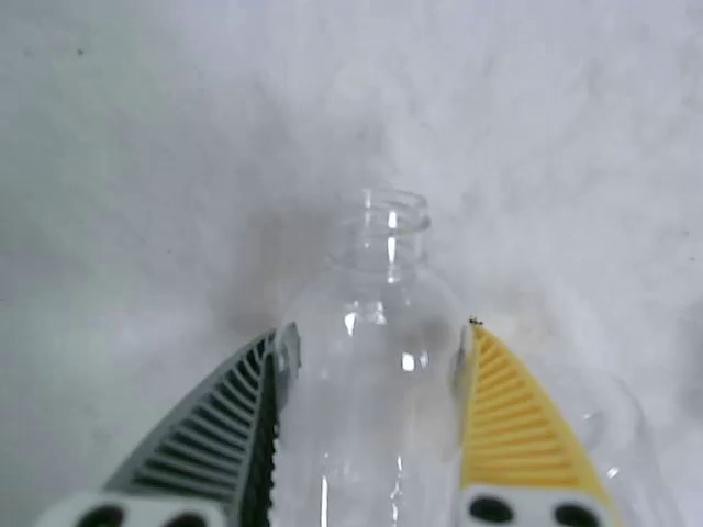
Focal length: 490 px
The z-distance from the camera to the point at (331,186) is 12.5 centimeters.
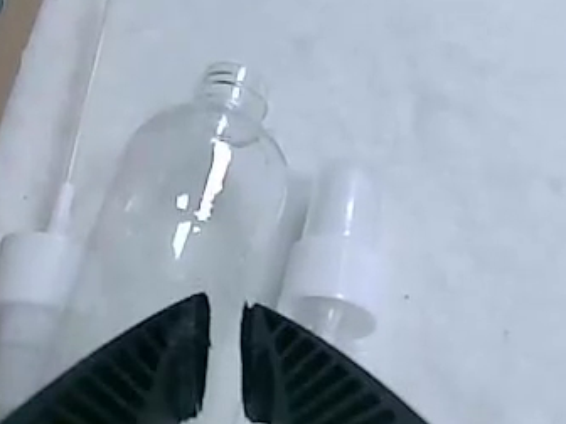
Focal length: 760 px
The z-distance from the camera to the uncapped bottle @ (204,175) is 21.5 centimeters.
